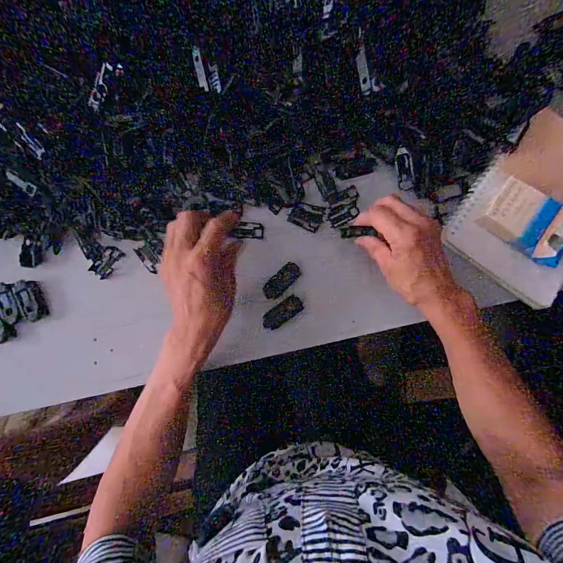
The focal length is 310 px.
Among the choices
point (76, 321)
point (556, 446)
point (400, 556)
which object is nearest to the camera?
point (400, 556)

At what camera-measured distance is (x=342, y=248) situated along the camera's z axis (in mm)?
374

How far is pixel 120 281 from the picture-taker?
46.3cm

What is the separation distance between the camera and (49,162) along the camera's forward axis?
35.0cm

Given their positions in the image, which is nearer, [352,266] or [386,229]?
[386,229]

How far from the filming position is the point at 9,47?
31.3cm

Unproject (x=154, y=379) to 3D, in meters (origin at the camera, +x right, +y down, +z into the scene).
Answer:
(-0.126, 0.097, 0.308)

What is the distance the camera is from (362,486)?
254mm

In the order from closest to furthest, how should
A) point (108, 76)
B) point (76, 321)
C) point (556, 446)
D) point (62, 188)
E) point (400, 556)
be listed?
point (400, 556) < point (556, 446) < point (108, 76) < point (62, 188) < point (76, 321)

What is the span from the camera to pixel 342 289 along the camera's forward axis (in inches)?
14.70

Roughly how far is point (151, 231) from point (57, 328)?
18.4 cm

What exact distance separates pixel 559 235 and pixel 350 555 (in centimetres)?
37.0

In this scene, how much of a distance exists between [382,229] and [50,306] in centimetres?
39.7

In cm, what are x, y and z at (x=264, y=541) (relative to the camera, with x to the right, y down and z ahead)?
(-1.2, 18.2, 21.7)

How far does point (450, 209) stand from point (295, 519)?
357 mm

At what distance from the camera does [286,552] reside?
0.690ft

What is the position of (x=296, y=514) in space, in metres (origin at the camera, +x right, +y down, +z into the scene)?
(0.012, 0.178, 0.236)

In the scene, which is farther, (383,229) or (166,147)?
(166,147)

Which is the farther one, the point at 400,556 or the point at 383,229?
the point at 383,229

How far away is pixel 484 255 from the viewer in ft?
1.19

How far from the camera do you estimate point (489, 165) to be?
370 mm

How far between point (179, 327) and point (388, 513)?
230mm
